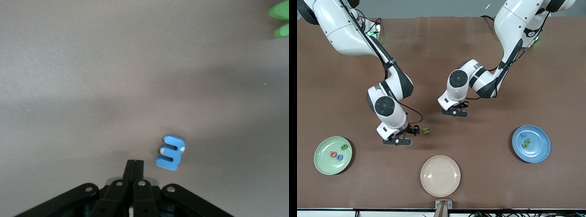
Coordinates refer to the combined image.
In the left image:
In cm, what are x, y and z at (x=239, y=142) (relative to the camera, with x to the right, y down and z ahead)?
(10.1, 3.4, 18.9)

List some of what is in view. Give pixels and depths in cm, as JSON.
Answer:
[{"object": "blue letter", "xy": [170, 153], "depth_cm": 18.6}]

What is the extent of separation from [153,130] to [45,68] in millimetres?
128

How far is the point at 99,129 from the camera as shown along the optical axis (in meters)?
0.19

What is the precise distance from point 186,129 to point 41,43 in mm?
172

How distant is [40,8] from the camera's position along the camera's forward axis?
0.17 metres

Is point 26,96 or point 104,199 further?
point 26,96

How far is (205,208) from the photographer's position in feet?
0.30

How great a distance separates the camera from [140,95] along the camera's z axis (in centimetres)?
18.1

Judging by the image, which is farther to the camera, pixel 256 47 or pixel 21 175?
pixel 21 175

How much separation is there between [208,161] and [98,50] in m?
0.17

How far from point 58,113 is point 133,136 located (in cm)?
8.4

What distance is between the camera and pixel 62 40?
0.565 ft

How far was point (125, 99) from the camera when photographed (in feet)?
0.60

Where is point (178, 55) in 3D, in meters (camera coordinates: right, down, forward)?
(0.032, -0.054, 0.173)

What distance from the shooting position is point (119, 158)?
195 millimetres

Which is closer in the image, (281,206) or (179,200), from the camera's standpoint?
(179,200)

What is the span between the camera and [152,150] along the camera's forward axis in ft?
0.63
